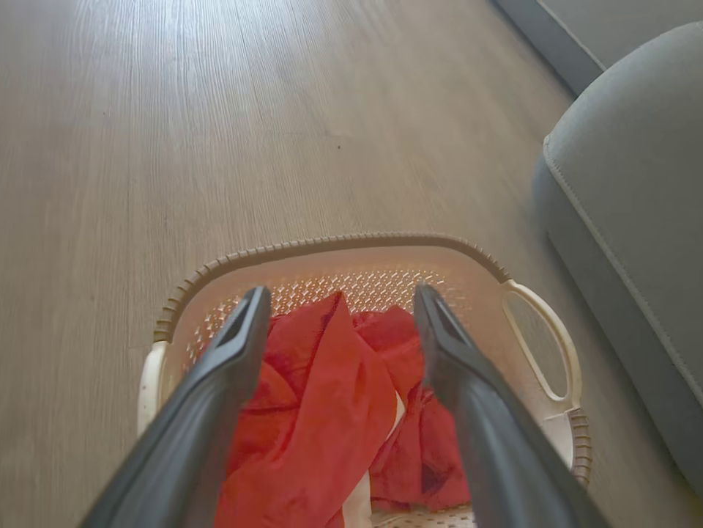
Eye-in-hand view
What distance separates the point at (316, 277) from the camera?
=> That's 32.0 centimetres.
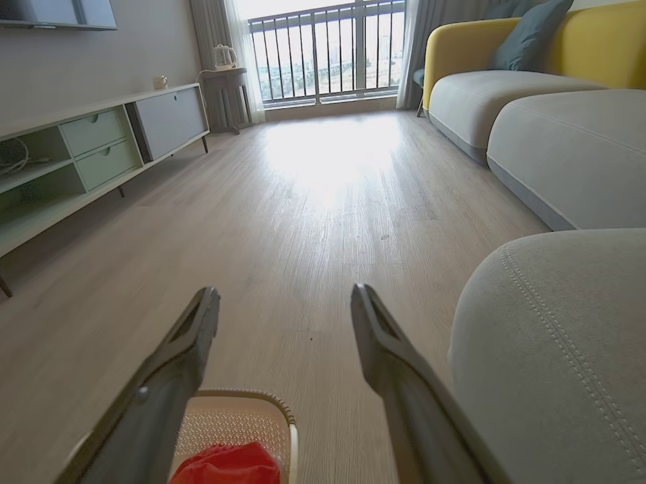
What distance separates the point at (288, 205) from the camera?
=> That's 148.4 centimetres.
